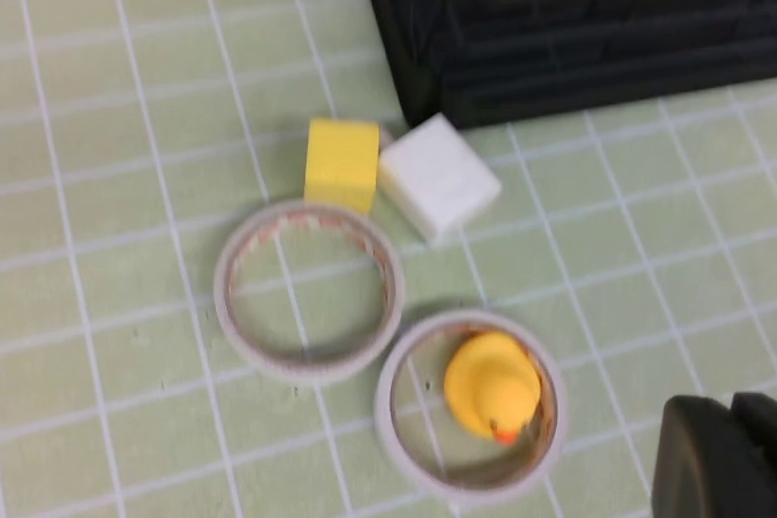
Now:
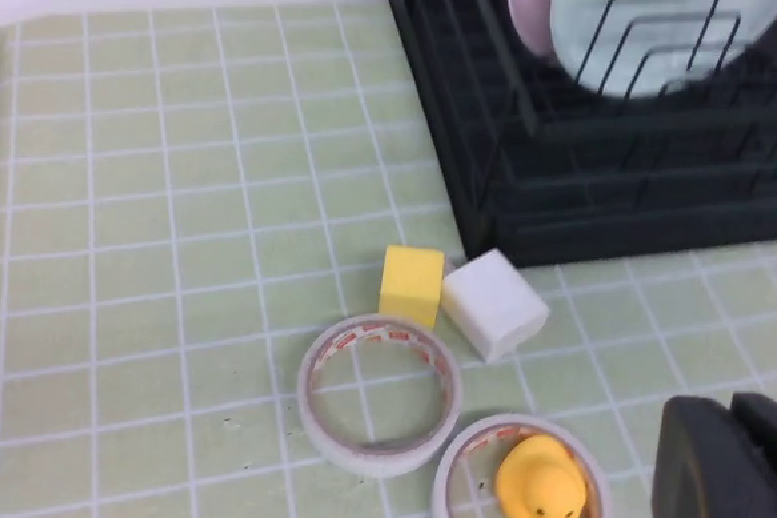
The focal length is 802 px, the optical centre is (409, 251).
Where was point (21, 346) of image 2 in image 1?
out of view
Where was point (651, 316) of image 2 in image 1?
[612, 179]
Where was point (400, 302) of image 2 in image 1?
[329, 189]
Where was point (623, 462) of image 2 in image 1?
[578, 349]
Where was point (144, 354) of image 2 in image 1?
[26, 259]
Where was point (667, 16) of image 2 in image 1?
out of view
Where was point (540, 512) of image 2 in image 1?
[493, 423]
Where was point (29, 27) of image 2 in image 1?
out of view
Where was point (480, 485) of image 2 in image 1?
[426, 385]
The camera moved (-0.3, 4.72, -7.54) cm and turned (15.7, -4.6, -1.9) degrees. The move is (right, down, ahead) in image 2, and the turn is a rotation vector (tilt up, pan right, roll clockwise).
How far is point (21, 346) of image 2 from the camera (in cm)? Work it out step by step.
Match in image 1: out of view, so can't triangulate
Depth by eye ≈ 46.9 cm
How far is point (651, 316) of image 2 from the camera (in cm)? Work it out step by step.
Match in image 1: (612, 179)
Lens distortion: small
With the camera's turn undone = (612, 179) rotated by (-15.7, 4.6, 1.9) degrees = (685, 410)
Parallax in y = 410 - 316 = 94 px
Pixels from centre = 410 - 251 = 159 px
Depth = (focal length · move down - pixels from centre · move ahead) / parallax = (802 · 4.72 - 159 · (-7.54)) / 94 = (3785.44 - (-1198.86)) / 94 = 4984.3 / 94 = 53.0 cm
